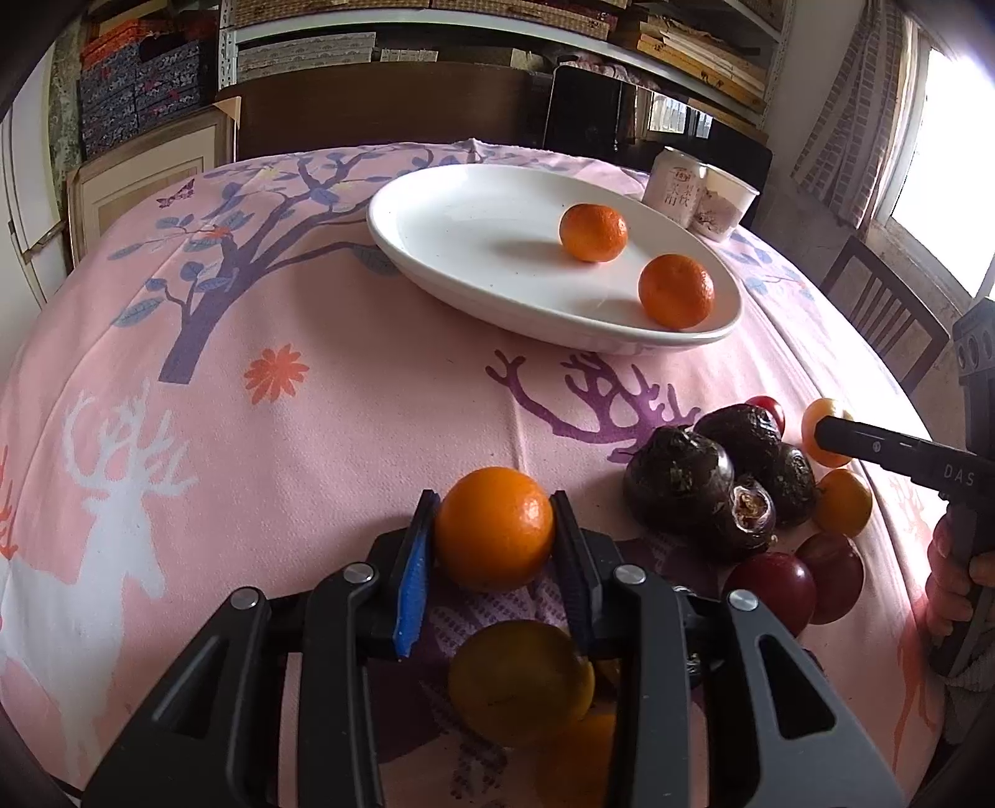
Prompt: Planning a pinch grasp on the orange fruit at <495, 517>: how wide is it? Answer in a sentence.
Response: From the image, the width of the orange fruit at <495, 517> is estimated at 33 millimeters.

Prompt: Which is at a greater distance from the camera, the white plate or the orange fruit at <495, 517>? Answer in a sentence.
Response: Comparing how far the white plate and the orange fruit at <495, 517> are from the camera, the farther is the white plate.

